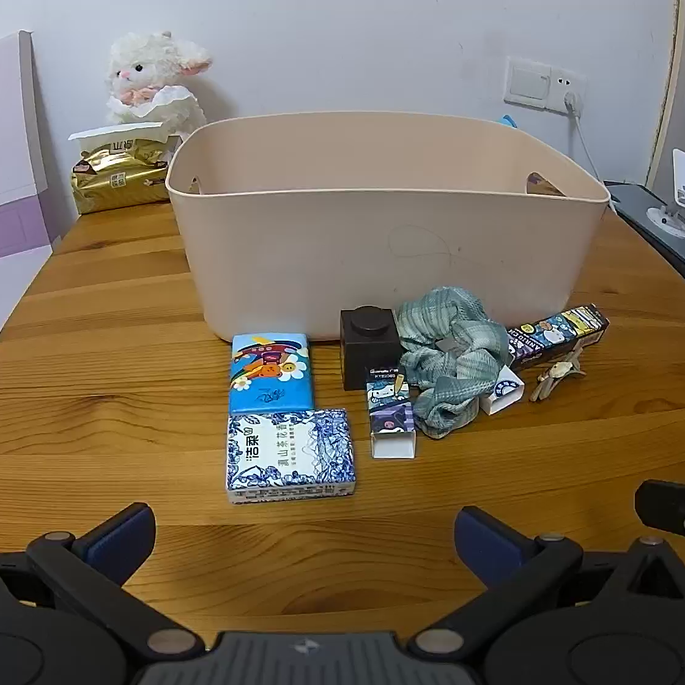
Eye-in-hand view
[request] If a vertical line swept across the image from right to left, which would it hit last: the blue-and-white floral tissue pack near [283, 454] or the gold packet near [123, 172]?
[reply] the gold packet
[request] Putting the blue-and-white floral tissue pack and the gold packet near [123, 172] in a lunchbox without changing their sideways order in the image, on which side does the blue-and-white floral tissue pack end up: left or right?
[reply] right
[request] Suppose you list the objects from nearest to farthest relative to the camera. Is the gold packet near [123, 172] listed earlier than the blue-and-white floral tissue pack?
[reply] no
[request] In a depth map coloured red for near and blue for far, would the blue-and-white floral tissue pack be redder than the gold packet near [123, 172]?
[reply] yes
